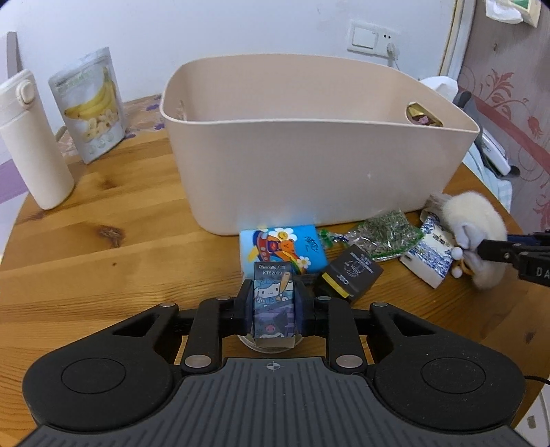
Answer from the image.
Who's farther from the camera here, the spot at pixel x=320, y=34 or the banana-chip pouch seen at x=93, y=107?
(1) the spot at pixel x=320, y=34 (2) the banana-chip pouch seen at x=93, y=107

1

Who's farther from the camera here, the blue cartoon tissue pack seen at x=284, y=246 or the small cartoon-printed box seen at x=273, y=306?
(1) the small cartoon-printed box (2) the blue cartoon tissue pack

2

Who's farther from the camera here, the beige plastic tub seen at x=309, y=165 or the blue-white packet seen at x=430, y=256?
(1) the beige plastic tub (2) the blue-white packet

2

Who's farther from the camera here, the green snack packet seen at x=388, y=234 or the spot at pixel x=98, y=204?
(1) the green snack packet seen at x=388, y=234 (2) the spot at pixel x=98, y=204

2

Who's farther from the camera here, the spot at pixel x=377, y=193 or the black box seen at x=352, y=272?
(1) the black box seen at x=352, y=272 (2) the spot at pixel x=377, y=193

2

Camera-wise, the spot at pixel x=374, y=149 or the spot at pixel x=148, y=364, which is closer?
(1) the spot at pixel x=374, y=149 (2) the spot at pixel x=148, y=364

2

